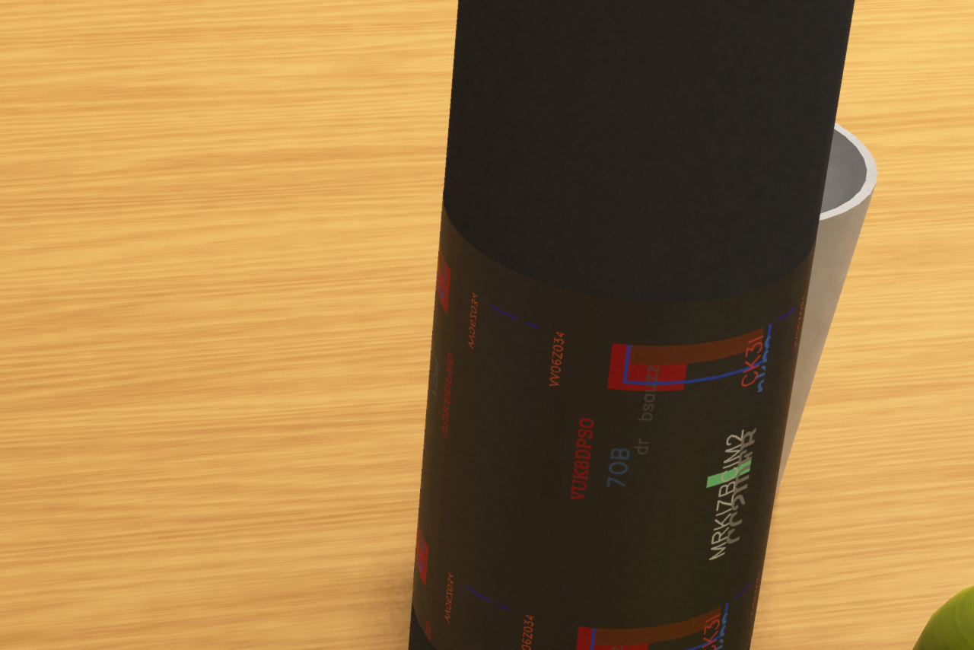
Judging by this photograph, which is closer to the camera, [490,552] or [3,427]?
[490,552]

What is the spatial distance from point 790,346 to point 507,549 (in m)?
0.082

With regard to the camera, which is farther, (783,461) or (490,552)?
(783,461)

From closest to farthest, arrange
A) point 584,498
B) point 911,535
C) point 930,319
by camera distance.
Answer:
point 584,498 < point 911,535 < point 930,319

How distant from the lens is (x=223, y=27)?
1044mm

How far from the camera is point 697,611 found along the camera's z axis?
0.606 meters

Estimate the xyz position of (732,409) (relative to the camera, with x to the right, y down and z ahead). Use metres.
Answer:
(0.056, 0.019, 0.578)

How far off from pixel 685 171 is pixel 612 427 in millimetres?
66

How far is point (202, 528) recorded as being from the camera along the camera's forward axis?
2.412 ft

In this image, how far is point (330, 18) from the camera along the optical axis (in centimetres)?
106.0

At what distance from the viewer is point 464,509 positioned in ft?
1.975

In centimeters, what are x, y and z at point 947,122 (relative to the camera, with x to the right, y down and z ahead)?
(18.6, -8.2, 101.9)

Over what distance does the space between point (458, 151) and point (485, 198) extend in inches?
0.58

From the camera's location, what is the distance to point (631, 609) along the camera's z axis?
598 mm

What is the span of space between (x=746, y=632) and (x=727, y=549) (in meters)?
0.039

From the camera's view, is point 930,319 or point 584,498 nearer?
point 584,498

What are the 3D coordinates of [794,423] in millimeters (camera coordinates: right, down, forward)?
(92, 29, 755)

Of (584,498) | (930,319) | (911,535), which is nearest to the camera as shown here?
(584,498)

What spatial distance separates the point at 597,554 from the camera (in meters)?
0.589

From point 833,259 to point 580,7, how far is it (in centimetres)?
21.0

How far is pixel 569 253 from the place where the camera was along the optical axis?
553mm

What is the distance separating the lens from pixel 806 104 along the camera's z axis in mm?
547

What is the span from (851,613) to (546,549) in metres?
0.163
